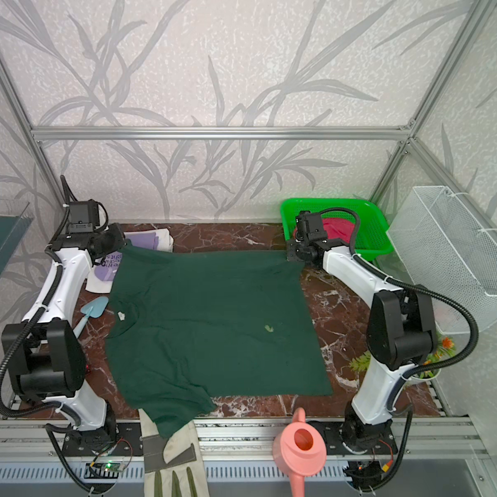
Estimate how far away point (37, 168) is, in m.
1.038
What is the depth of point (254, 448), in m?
0.742
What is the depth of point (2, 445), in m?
0.751
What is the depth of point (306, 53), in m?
0.824
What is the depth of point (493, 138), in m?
0.726
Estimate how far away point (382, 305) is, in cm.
50.2
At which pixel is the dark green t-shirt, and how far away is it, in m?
(172, 352), 0.891 m
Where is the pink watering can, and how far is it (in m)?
(300, 448), 0.637 m
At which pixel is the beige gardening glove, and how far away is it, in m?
(174, 466), 0.713 m
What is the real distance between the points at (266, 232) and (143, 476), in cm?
87.7
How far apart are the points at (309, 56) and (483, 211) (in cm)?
59.4
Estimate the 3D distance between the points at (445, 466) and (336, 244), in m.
0.588
